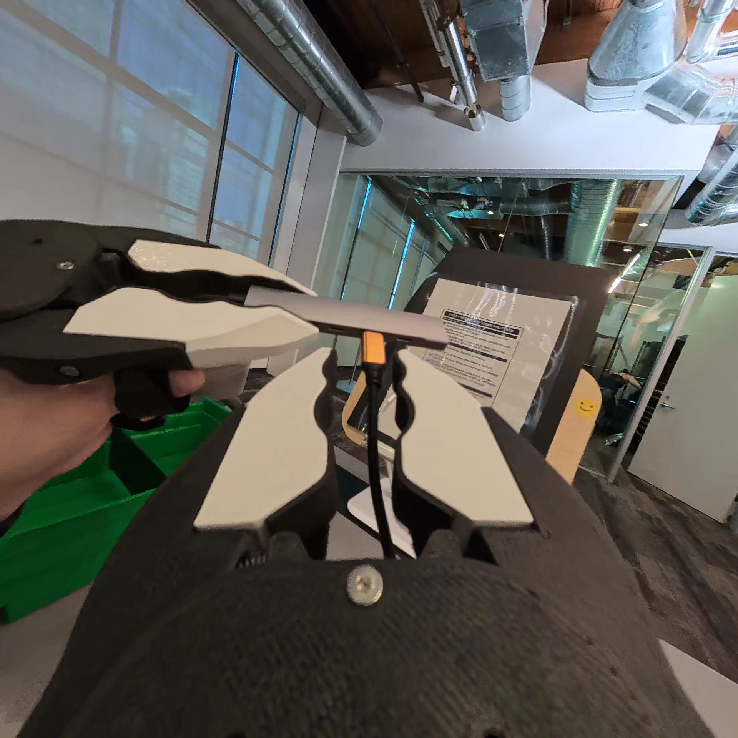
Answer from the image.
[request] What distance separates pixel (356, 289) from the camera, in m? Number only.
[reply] 4.95
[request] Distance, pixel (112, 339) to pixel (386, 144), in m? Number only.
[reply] 3.66
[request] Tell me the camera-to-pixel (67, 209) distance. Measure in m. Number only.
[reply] 2.05
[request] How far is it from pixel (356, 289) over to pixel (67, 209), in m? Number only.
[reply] 3.42
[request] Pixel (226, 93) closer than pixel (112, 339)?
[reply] No.
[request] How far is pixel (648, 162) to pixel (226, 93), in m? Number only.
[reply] 3.23
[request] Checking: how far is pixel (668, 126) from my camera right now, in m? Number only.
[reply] 2.00
